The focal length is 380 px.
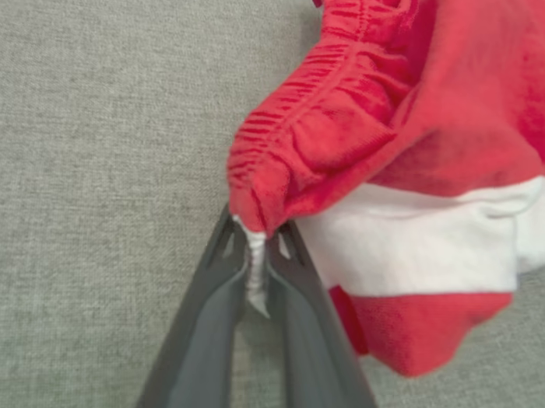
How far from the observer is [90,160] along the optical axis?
11.3 centimetres

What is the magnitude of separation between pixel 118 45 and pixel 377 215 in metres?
0.119

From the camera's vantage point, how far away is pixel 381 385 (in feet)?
0.360

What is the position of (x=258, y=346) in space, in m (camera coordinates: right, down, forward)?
(-0.004, 0.038, 0.102)

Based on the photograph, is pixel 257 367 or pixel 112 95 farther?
pixel 112 95

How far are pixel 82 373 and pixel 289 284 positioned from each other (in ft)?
0.175

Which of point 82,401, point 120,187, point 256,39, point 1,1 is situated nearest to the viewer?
point 82,401

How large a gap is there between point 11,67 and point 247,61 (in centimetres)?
9.2

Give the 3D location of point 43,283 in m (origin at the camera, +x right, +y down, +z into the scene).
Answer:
(-0.057, 0.020, 0.091)

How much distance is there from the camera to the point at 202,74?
0.494ft

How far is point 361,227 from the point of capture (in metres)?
0.097

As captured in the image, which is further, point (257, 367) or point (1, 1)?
point (1, 1)

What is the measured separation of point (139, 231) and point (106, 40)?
0.086m

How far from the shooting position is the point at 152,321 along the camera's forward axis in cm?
9.6

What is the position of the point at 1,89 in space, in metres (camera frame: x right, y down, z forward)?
(-0.089, -0.037, 0.115)

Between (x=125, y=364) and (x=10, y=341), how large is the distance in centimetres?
2.7

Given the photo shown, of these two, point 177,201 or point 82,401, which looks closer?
point 82,401

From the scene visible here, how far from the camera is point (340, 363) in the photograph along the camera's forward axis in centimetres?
6.4

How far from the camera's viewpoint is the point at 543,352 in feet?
0.450

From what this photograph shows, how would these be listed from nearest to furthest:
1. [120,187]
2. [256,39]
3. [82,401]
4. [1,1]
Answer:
[82,401] < [120,187] < [1,1] < [256,39]

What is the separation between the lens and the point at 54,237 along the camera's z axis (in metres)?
0.098

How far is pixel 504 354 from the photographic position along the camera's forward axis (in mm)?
130

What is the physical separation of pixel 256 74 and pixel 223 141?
4.4 centimetres
